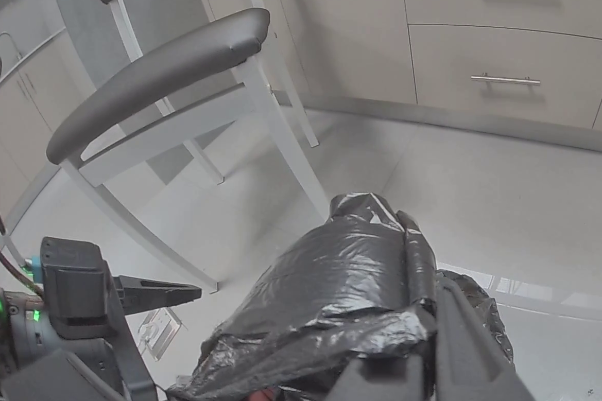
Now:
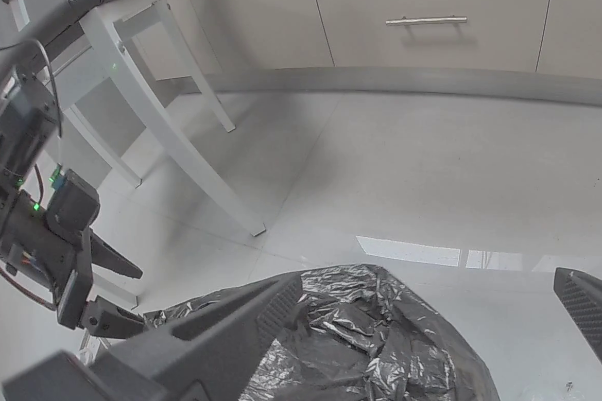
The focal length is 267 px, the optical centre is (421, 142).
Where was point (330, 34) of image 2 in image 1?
[418, 78]
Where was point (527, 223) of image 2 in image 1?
[571, 260]
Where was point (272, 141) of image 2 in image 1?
[354, 162]
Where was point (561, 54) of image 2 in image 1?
out of view
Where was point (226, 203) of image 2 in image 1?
[328, 215]
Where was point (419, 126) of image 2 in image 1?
[486, 165]
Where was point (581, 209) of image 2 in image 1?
out of view
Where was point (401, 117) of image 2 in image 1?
[470, 155]
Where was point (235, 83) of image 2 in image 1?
[317, 102]
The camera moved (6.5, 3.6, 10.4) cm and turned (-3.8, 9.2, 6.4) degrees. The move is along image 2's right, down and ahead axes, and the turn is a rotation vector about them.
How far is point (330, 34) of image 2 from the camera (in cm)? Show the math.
Match in image 1: (418, 78)
Lens distortion: too large to triangulate
Depth ≈ 54.2 cm
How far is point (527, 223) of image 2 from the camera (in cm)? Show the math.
Match in image 1: (571, 260)
Lens distortion: too large to triangulate
Depth ≈ 41.8 cm
